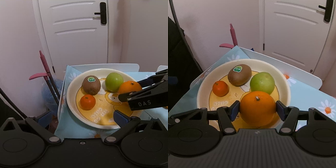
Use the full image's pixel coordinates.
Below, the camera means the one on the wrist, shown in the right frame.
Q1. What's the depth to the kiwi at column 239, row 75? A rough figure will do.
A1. The distance between the lens and the kiwi at column 239, row 75 is 0.21 metres.

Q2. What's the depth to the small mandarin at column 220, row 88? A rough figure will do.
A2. The distance between the lens and the small mandarin at column 220, row 88 is 0.20 metres.

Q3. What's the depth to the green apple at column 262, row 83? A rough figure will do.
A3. The distance between the lens and the green apple at column 262, row 83 is 0.18 metres.

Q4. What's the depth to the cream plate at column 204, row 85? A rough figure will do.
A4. The distance between the lens and the cream plate at column 204, row 85 is 0.21 metres.

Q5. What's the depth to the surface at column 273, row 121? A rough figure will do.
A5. The distance between the lens and the surface at column 273, row 121 is 0.15 metres.

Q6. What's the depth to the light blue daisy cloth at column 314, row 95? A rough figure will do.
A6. The distance between the lens and the light blue daisy cloth at column 314, row 95 is 0.21 metres.

